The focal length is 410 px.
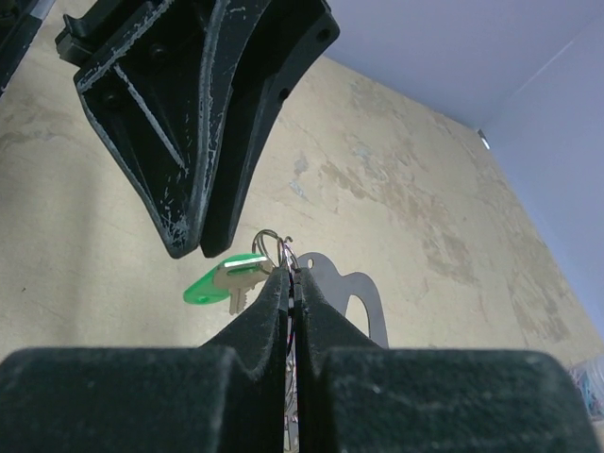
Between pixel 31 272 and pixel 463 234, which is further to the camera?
pixel 463 234

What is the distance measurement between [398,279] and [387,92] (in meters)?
0.404

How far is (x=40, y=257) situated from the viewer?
0.236 m

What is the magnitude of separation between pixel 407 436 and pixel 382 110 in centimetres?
63.9

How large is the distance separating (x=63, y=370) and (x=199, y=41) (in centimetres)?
15.0

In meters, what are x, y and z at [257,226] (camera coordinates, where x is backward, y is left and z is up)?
(-0.342, 0.037, 0.000)

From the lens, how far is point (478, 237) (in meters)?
0.535

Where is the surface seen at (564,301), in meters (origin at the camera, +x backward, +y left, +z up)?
(-0.551, -0.354, -0.101)

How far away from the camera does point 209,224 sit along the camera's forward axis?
0.184 metres

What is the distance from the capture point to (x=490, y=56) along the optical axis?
727 millimetres

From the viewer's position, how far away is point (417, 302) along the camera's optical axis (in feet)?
1.273

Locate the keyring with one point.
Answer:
(352, 293)

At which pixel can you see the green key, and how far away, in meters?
(218,279), 0.167 meters

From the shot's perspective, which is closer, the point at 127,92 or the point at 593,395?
the point at 127,92

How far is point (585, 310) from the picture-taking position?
1.872 feet

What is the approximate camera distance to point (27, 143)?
278mm

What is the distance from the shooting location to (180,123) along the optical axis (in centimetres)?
16.0

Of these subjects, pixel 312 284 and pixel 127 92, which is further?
pixel 127 92

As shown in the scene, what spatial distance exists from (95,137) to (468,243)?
426mm
